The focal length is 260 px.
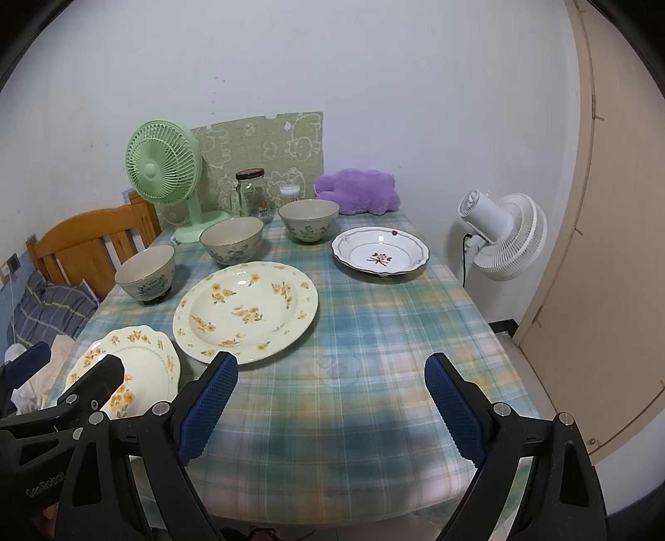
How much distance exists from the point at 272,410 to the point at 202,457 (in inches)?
3.66

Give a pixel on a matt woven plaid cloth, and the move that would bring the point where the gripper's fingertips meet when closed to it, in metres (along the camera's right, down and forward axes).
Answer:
(374,354), offset (0.052, 0.047, 0.171)

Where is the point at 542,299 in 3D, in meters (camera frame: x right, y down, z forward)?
(1.032, 0.071, 0.929)

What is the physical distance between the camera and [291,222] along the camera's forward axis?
470mm

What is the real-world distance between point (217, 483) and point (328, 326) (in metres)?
0.238

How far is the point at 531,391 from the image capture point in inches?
34.79

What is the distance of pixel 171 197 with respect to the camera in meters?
0.480

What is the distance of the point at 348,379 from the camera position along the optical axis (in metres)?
0.273

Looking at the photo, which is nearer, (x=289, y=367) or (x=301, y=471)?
(x=301, y=471)

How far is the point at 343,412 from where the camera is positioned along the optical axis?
0.785 feet

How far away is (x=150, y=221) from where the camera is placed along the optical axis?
654mm

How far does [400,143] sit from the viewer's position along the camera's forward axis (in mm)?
636

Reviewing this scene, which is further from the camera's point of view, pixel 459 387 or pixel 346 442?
pixel 346 442

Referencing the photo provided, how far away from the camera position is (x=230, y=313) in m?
0.354

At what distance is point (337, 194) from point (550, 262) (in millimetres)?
1042

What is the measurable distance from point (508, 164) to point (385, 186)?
50.7 centimetres

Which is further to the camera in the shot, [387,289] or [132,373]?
[387,289]

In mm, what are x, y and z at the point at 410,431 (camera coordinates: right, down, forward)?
(79, 144, 216)
